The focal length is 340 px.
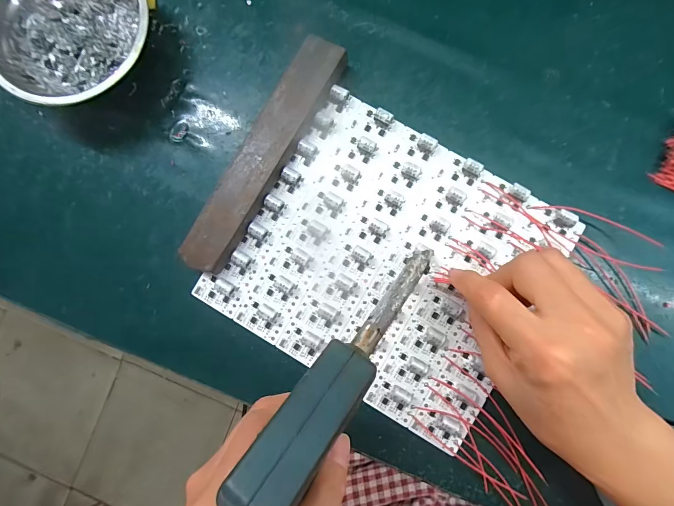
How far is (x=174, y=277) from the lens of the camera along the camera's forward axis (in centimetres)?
27.3

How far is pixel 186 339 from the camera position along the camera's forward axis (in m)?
0.274

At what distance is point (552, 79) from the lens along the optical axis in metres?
0.271

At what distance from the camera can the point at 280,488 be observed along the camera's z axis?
0.421 feet

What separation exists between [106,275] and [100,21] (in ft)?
0.685

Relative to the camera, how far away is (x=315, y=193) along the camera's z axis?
0.272m

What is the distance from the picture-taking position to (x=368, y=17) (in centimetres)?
27.7

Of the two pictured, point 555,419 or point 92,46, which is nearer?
point 555,419

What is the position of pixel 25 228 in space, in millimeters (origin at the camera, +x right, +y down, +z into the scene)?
(-250, -20, 271)

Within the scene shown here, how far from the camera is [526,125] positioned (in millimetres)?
272

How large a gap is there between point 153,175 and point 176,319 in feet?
0.389

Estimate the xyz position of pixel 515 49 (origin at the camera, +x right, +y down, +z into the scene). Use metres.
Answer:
(0.144, -0.164, 0.273)

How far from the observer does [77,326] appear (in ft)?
0.899

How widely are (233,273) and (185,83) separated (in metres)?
0.163

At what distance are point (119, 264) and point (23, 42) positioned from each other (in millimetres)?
190

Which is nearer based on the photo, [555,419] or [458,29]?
[555,419]

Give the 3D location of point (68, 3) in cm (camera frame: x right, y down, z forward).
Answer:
(-21.9, -20.4, 27.8)

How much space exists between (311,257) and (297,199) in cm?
4.8

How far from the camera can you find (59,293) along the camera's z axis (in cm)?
27.2

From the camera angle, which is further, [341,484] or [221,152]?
[221,152]

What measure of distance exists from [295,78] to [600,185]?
0.253m
